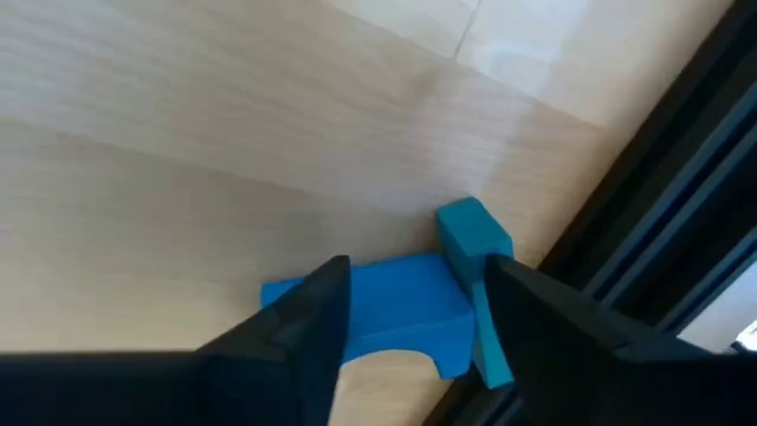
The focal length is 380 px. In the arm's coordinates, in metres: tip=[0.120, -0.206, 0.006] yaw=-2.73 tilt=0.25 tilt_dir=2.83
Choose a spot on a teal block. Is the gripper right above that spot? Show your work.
Teal block: pixel (470, 237)
Where the gripper would land: (397, 235)
Offset right in the image ≈ 0.018 m
Offset up in the image ≈ 0.009 m
Image right, in the arm's axes = (cos(yaw), sin(yaw)) = (cos(-2.73), sin(-2.73)) = (-0.916, -0.400)
Image up, in the arm's axes = (-sin(yaw), cos(yaw)) = (0.400, -0.916)
Move = offset right × image right + offset up × image up = 0.018 × (-0.916, -0.400) + 0.009 × (0.400, -0.916) = (-0.013, -0.015) m
Target = tip + move = (0.120, -0.206) + (-0.013, -0.015) = (0.107, -0.221) m
Distance to move = √((-0.013)² + (-0.015)²) = 0.01985 m
Lined up (within 0.02 m)? 0.01985 < 0.02, so yes
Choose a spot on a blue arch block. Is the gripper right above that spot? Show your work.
Blue arch block: pixel (396, 310)
Where the gripper would land: (397, 235)
Offset right in the image ≈ -0.004 m
Offset up in the image ≈ -0.010 m
Image right, in the arm's axes = (cos(yaw), sin(yaw)) = (cos(-2.73), sin(-2.73)) = (-0.916, -0.400)
Image up, in the arm's axes = (-sin(yaw), cos(yaw)) = (0.400, -0.916)
Move = offset right × image right + offset up × image up = -0.004 × (-0.916, -0.400) + (-0.010) × (0.400, -0.916) = (0.000, 0.011) m
Target = tip + move = (0.120, -0.206) + (0.000, 0.011) = (0.120, -0.195) m
Distance to move = √(0.000² + 0.011²) = 0.011 m
Lined up (within 0.02 m)? 0.011 < 0.02, so yes
